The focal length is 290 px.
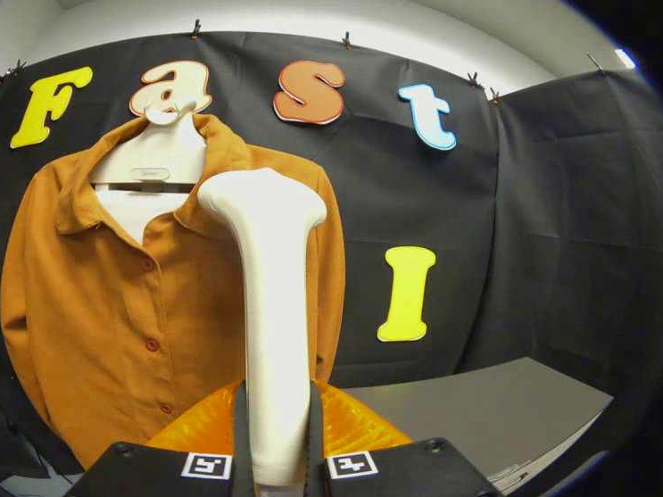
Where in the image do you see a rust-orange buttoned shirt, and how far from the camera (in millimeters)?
(123,315), 245 millimeters

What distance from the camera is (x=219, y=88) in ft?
2.183

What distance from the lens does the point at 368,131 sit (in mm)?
802

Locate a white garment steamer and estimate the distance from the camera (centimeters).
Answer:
(271, 296), 12.1 centimeters

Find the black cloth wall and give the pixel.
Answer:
(560,226)

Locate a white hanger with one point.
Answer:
(153, 155)

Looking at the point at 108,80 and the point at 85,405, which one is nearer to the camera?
the point at 85,405

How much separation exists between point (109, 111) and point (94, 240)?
0.652m

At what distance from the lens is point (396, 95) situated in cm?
82.7

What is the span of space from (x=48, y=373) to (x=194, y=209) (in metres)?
0.306

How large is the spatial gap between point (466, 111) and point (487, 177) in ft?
0.974

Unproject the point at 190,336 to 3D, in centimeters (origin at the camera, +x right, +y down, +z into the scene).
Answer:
(-14.3, 10.6, 26.4)

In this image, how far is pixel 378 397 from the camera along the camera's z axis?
0.423 m

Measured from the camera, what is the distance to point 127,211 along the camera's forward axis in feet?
0.832

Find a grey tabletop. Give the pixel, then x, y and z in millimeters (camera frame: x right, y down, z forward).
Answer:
(488, 421), at (261, 296, 323)

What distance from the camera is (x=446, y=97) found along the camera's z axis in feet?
2.903

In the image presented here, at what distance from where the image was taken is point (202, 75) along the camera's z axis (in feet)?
2.106

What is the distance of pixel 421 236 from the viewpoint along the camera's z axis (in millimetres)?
857

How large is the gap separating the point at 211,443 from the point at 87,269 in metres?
0.282

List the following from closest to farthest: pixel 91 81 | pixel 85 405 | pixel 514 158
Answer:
pixel 85 405, pixel 91 81, pixel 514 158

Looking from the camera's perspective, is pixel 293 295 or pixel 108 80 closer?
pixel 293 295

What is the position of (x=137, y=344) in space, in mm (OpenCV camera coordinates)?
(-203, 120, 246)
